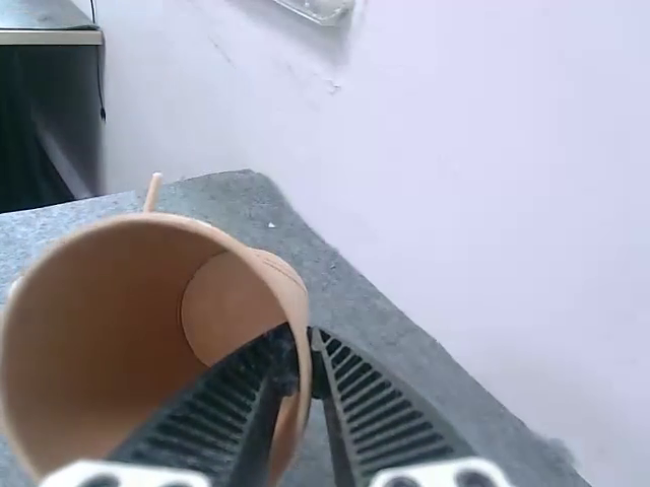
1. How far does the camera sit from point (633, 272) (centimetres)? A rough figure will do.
Looks like 34 cm.
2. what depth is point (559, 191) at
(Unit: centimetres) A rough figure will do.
Estimated at 36 cm.
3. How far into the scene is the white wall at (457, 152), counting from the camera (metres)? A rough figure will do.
Roughly 0.42 m from the viewpoint.
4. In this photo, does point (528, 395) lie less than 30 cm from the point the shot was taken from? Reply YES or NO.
NO
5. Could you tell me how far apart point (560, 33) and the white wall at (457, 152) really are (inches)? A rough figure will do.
Estimated: 5 in.
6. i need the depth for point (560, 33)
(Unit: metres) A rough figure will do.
The camera is 0.33 m from point (560, 33).
